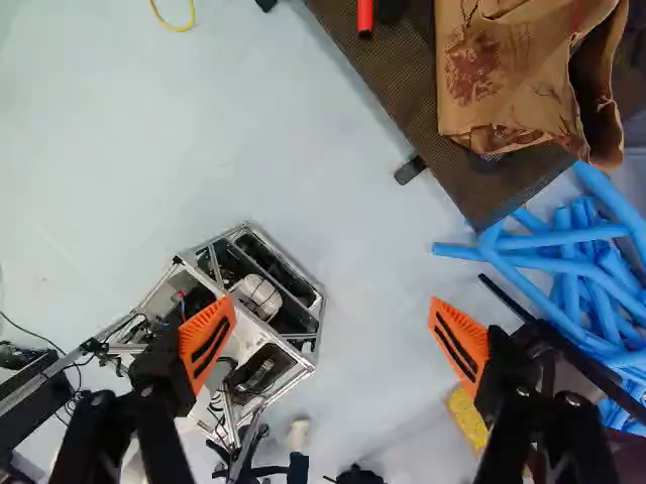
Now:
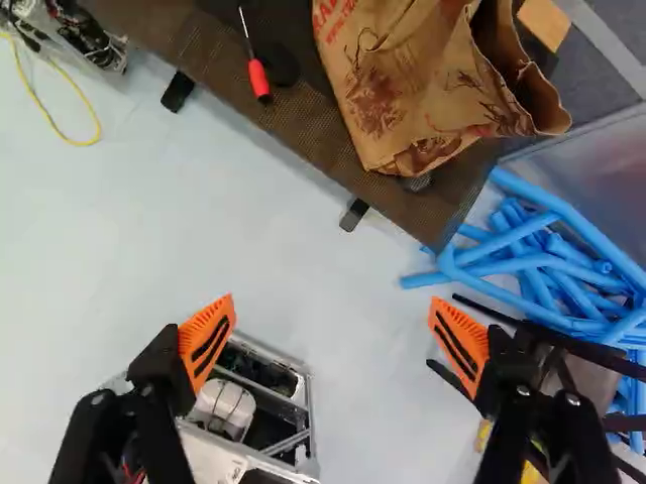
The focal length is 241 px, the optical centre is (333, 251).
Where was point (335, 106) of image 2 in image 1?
[432, 56]
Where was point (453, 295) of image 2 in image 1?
[480, 275]
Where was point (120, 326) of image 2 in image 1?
[187, 211]
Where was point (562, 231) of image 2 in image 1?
[625, 248]
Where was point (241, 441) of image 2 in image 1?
[267, 322]
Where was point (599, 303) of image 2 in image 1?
[624, 328]
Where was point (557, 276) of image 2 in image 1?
[595, 290]
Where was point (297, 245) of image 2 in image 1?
[348, 183]
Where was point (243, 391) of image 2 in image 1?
[275, 291]
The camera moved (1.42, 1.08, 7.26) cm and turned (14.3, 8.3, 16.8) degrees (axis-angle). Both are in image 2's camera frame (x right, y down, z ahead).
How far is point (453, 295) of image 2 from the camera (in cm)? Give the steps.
Same point in image 1: (480, 275)
Lens distortion: small
Corrected for the turn = (480, 275) rotated by (-14.3, -8.3, -16.8) degrees = (449, 295)
Shift in x = 449 - 453 = -4 px, too small to triangulate
Depth ≈ 120.6 cm
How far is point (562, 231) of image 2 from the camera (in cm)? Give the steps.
Same point in image 1: (625, 248)
Lens distortion: too large to triangulate
Depth ≈ 113.0 cm
